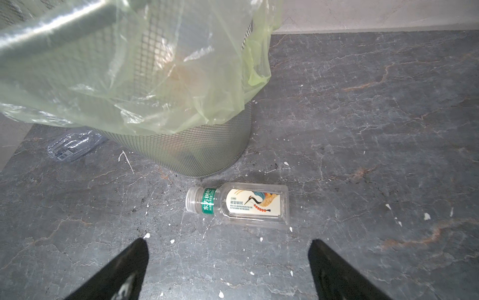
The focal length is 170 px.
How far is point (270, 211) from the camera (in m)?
0.232
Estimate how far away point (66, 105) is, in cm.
9.5
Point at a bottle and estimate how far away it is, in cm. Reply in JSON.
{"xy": [253, 204], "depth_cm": 24.0}
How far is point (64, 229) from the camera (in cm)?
34.6
